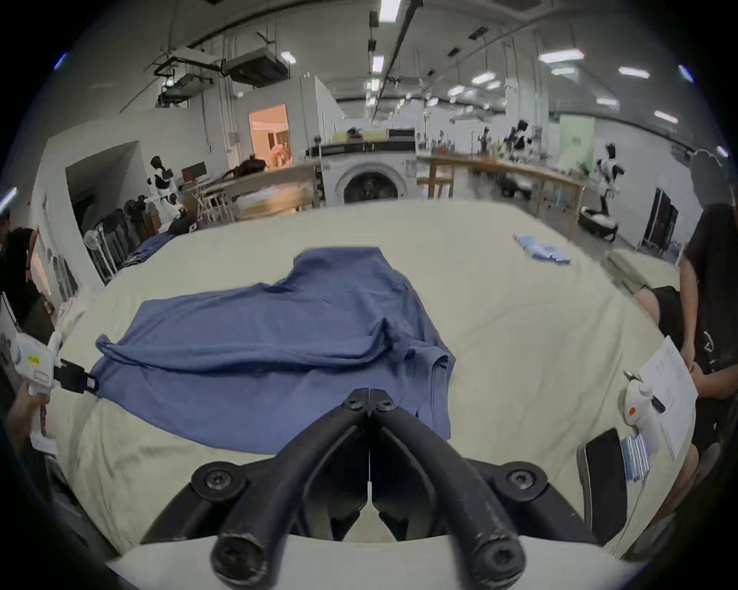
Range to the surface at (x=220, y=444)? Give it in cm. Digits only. 16.8
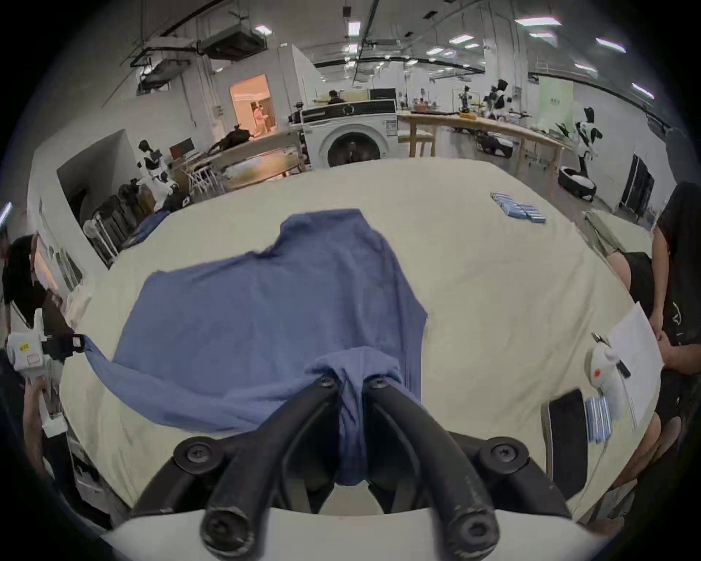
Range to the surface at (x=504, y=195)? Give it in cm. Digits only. 48.5
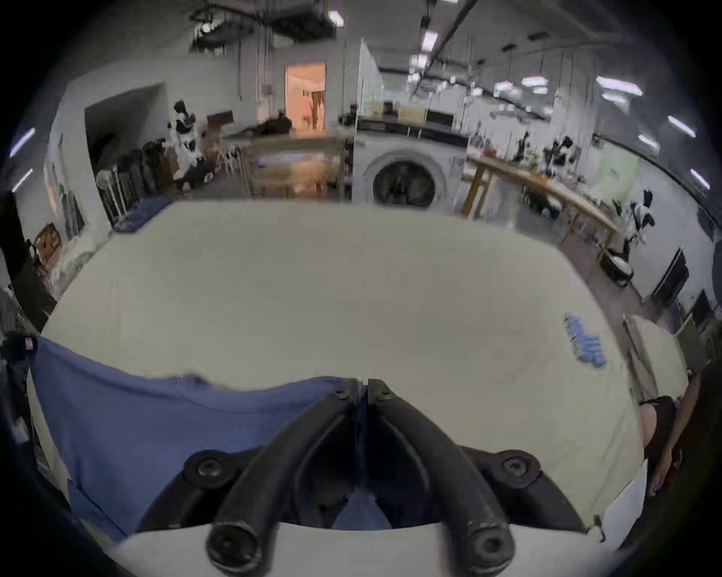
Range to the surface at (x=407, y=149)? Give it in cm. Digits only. 91.2
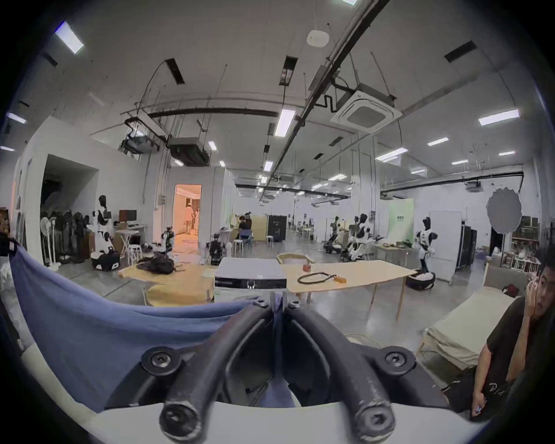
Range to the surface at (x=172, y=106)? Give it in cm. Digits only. 393.6
